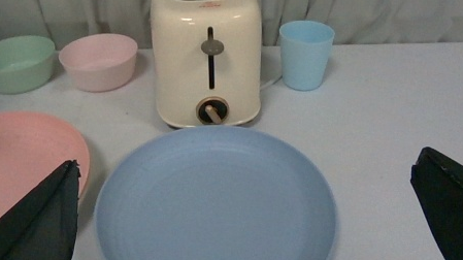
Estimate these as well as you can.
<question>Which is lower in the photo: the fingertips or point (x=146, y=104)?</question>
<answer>the fingertips</answer>
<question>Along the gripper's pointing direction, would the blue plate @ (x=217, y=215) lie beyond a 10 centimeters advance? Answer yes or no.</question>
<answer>yes</answer>
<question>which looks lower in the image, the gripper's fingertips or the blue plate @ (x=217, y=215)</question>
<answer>the blue plate @ (x=217, y=215)</answer>
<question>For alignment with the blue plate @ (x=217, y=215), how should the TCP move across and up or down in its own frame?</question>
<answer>right 1.1 centimeters, then down 25.0 centimeters</answer>
